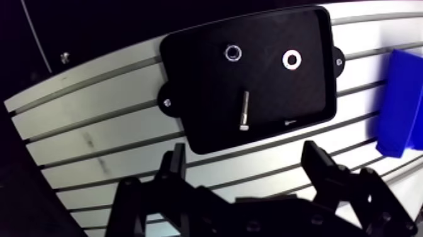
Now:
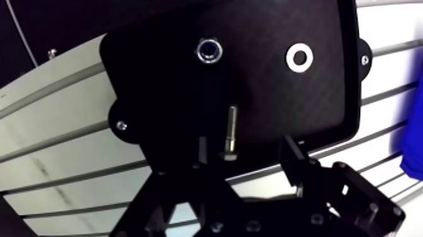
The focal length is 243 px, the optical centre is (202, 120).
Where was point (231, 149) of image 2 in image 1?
[245, 122]
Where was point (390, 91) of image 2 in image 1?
[361, 87]
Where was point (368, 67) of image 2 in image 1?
[342, 67]
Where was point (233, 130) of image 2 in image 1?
[246, 108]
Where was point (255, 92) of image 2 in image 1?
[261, 82]
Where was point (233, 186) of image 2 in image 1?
[244, 155]
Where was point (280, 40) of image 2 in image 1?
[278, 47]
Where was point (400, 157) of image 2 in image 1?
[375, 142]
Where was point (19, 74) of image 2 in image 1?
[83, 61]
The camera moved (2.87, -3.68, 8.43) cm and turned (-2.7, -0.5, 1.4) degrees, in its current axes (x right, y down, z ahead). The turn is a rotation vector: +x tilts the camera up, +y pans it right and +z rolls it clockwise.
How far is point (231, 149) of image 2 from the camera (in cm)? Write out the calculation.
Match in image 1: (245, 122)
Lens distortion: small
Corrected for the turn = (245, 122) rotated by (2.7, 0.5, -1.4) degrees = (247, 109)
Disparity in y = 109 - 149 = -40 px
Pixels from centre = 109 - 120 = -11 px
Depth = (focal length · move down - pixels from centre · move ahead) / disparity = (243 · (-3.68) - (-11) · 8.43) / (-40) = (-894.24 - (-92.73)) / (-40) = -801.51 / (-40) = 20.0 cm
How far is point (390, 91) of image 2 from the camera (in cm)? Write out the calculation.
Match in image 1: (361, 87)
Lens distortion: too large to triangulate
Depth ≈ 20.8 cm
